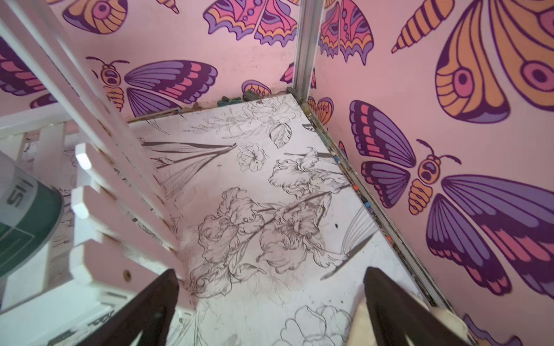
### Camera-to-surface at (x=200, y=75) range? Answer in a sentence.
It's about 421 mm away.

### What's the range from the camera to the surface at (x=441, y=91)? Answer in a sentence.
Its depth is about 213 mm.

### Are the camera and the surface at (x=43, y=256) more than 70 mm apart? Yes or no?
Yes

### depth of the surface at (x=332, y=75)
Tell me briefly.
391 mm, roughly.

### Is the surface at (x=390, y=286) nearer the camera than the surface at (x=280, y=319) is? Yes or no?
Yes

